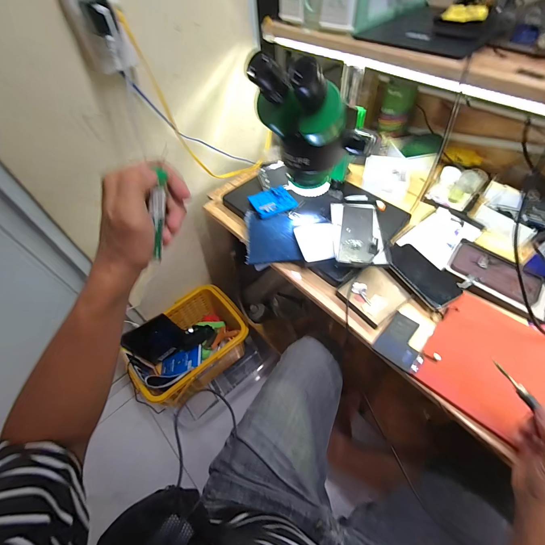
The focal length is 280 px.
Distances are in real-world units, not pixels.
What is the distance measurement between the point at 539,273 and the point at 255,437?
1.944 feet

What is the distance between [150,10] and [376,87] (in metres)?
0.544

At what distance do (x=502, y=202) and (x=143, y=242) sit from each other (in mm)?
762

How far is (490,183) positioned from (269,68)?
23.09 inches

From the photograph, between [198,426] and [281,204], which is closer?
[281,204]

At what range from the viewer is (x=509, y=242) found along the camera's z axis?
21.62 inches

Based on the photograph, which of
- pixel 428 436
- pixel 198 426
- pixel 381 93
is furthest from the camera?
pixel 198 426

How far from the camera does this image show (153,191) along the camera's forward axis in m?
0.261

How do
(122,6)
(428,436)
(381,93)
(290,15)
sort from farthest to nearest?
(428,436) → (381,93) → (290,15) → (122,6)

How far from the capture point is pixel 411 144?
738 millimetres

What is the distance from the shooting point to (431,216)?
0.626m

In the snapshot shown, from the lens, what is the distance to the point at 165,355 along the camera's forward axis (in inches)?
38.23

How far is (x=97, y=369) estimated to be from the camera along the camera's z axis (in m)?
0.291

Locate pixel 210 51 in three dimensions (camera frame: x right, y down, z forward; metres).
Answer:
(-0.129, -0.462, 0.592)

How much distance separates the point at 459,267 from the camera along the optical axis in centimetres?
52.7

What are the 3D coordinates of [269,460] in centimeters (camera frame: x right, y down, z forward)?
(-0.5, 32.0, 48.1)

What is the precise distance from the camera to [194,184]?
761 millimetres

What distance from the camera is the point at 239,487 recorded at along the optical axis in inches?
18.03

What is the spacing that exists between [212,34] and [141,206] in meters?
0.550

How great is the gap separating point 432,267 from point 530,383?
220 mm

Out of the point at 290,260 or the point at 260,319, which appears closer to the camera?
the point at 290,260

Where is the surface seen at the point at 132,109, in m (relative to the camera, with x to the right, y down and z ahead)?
(-0.273, -0.318, 0.550)
